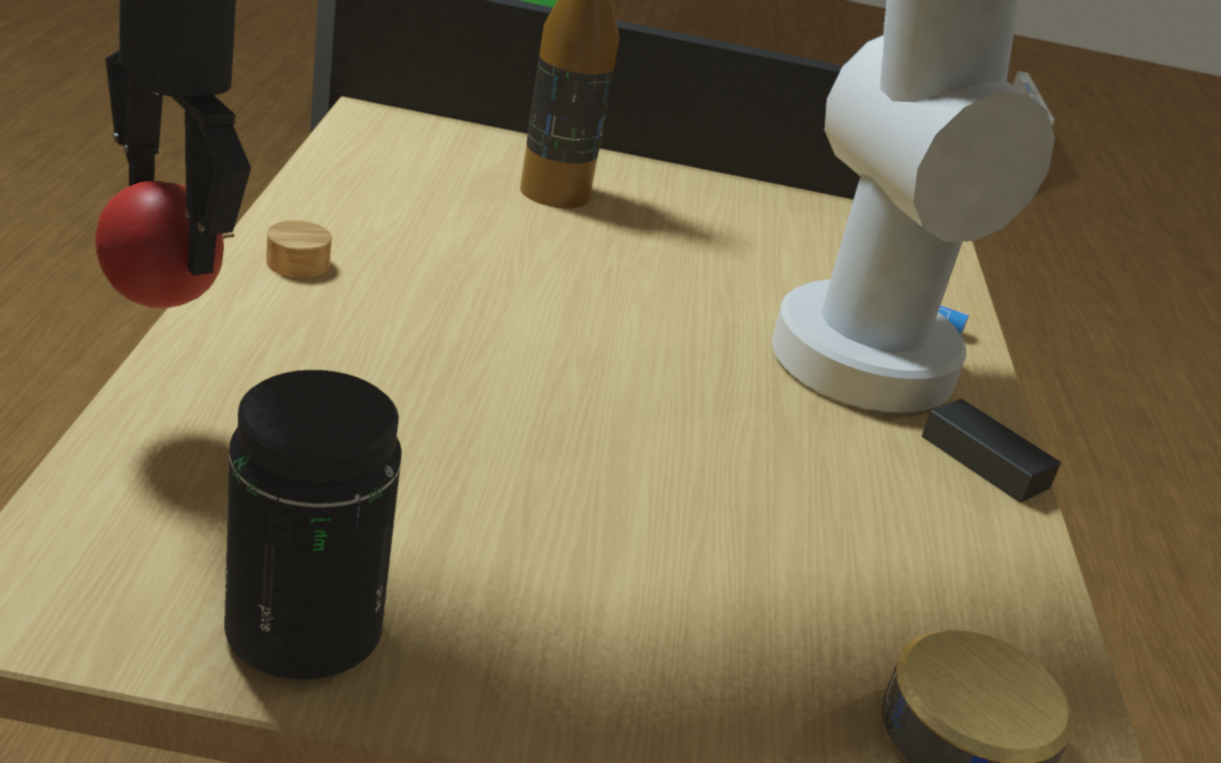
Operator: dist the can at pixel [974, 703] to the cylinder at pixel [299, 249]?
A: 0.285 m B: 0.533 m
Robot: B
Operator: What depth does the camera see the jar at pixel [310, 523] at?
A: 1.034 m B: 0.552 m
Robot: B
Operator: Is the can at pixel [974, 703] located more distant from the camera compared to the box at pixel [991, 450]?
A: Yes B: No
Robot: B
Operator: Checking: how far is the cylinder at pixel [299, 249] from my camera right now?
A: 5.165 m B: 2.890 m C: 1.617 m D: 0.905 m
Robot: D
